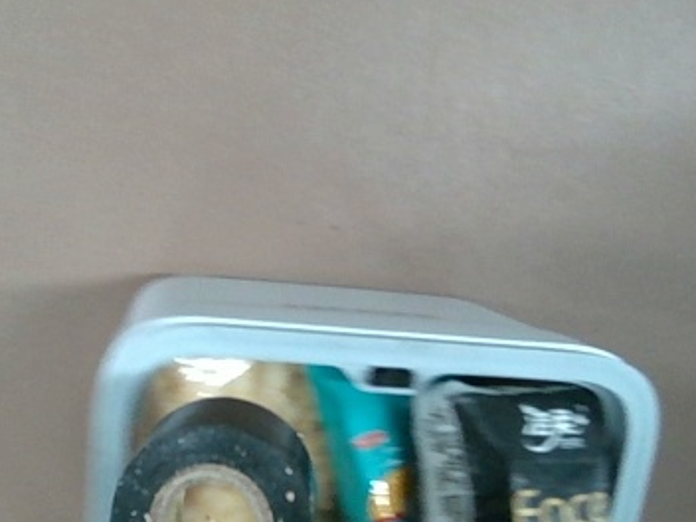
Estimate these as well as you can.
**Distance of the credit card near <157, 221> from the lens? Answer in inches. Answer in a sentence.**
I can't answer that: there isn't a credit card in the photo.

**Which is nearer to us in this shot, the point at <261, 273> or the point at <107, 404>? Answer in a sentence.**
Of the point at <261, 273> and the point at <107, 404>, nearest the camera position is the point at <107, 404>.

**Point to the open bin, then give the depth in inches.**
<216, 311>, 8 inches

